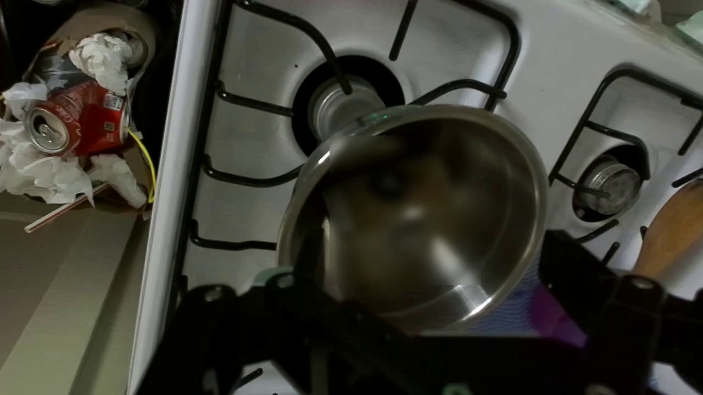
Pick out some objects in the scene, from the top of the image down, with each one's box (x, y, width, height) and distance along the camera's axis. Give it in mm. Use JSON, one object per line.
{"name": "white gas stove", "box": [130, 0, 573, 390], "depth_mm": 394}
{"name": "crumpled white tissue", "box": [69, 33, 64, 63], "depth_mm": 475}
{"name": "red soda can", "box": [26, 81, 103, 75], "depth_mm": 510}
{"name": "crumpled white tissue", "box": [2, 82, 46, 38], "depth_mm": 439}
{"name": "crumpled white tissue", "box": [0, 120, 93, 84], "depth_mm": 475}
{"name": "crumpled white tissue", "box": [89, 154, 58, 54], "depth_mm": 554}
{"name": "wooden spoon", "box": [633, 180, 70, 99], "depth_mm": 449}

